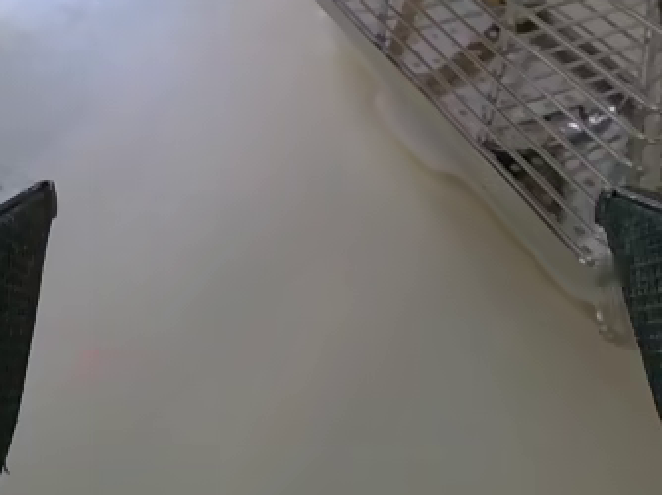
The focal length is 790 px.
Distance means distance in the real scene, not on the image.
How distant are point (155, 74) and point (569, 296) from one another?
203 millimetres

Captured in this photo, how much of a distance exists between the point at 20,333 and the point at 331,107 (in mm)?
268

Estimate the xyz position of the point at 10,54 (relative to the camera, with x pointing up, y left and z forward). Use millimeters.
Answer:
(95, 158, 361)

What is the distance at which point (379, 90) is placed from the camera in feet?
1.149

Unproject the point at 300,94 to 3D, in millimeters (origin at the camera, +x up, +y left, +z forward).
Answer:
(69, 14, 348)

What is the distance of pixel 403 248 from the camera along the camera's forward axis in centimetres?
28.9

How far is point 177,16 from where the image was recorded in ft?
1.277

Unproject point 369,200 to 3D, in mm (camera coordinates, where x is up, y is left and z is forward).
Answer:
(18, -14, 304)

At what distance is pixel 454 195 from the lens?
30.7 centimetres

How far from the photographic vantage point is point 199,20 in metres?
0.387

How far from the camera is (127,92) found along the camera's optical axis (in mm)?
345

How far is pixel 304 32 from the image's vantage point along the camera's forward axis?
382 mm

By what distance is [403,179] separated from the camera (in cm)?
31.3

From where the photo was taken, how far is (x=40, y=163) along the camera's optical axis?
0.312 meters
